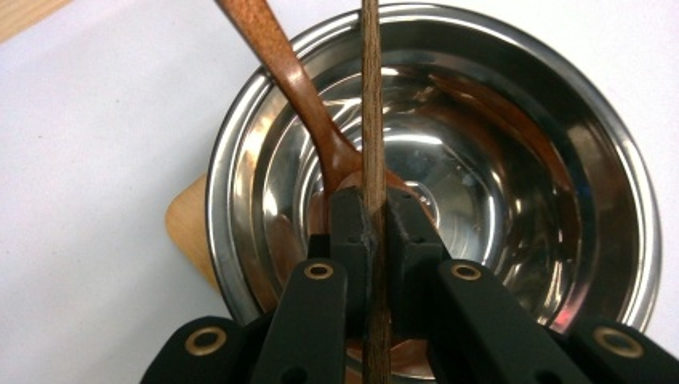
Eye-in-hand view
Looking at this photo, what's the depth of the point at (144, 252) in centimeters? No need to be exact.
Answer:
14 centimetres
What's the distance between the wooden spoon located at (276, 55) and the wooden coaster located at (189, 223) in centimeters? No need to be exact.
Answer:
8 centimetres
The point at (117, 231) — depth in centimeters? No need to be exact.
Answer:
14 centimetres
